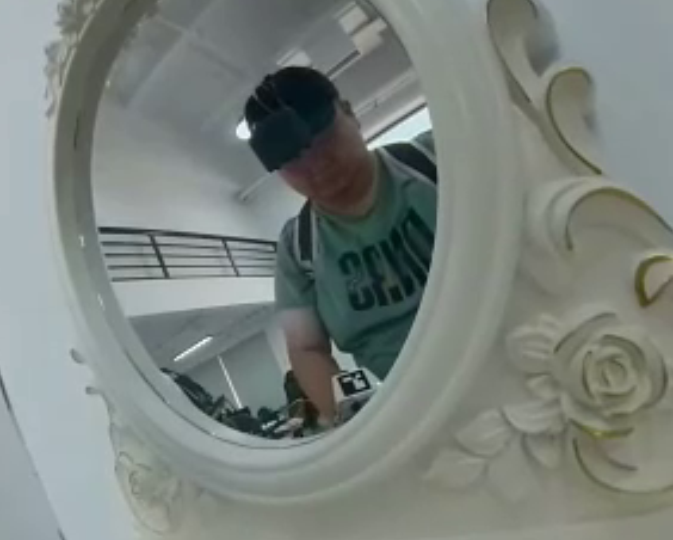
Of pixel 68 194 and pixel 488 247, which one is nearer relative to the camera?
pixel 488 247

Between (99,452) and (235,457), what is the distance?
1.102 ft

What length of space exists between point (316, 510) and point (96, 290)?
41.3 centimetres

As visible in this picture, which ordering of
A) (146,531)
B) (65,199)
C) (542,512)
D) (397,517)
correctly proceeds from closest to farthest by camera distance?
(542,512), (397,517), (146,531), (65,199)

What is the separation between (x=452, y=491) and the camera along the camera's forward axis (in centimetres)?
22.9

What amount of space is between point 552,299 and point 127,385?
448 mm

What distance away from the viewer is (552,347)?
21.1cm

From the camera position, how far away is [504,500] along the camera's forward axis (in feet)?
0.700

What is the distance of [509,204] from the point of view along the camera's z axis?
223mm

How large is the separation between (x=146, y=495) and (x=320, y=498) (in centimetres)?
28.5

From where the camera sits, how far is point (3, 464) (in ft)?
2.117

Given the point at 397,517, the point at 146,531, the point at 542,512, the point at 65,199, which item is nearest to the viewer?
the point at 542,512

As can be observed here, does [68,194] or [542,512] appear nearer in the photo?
[542,512]

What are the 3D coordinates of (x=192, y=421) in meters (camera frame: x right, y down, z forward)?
(-0.165, 0.170, 0.370)

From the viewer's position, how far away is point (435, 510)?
0.232 metres

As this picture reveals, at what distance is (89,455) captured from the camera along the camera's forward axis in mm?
474

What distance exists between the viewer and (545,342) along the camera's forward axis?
0.213 meters

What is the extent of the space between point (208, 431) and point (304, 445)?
0.448 feet

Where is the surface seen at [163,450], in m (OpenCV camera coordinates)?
(-0.197, 0.200, 0.346)

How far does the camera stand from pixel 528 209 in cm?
22.0

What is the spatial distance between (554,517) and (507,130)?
0.789ft

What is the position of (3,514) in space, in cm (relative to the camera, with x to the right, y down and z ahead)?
(-91.5, 61.2, 55.9)
